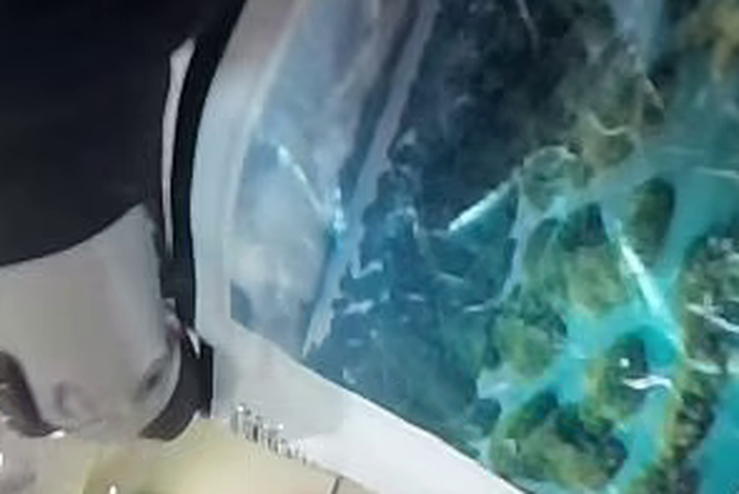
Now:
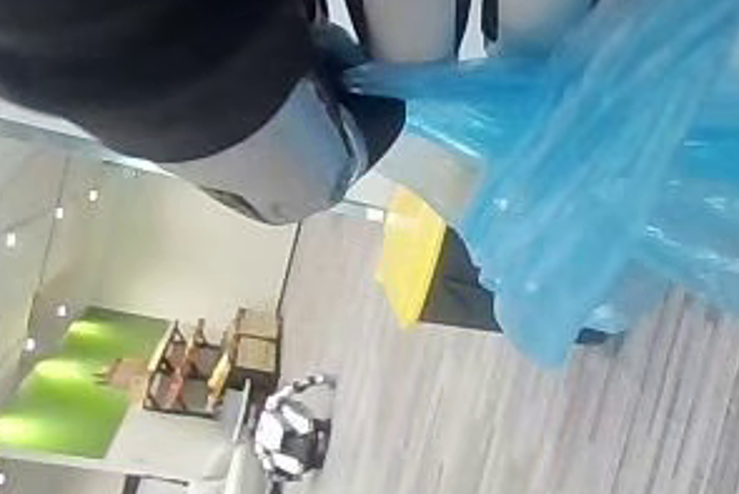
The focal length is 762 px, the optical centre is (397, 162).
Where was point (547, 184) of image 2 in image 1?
out of view
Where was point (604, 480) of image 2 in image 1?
out of view
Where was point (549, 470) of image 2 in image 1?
out of view
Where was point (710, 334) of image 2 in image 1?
out of view
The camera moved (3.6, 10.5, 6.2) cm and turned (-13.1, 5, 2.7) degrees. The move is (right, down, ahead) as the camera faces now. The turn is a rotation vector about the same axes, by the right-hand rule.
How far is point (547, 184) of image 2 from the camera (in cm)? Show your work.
Match in image 1: out of view, so can't triangulate
Depth by eye ≈ 10.4 cm
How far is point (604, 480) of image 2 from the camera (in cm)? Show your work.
Match in image 1: out of view, so can't triangulate
Depth by eye ≈ 131.4 cm
